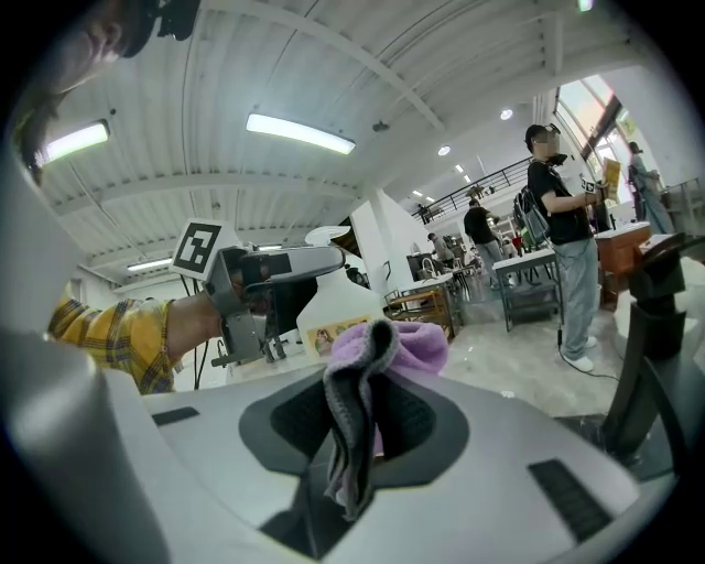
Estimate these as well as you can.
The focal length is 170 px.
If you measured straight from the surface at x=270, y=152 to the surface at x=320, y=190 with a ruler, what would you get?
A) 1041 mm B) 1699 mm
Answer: A
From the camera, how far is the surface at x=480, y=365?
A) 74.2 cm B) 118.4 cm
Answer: B
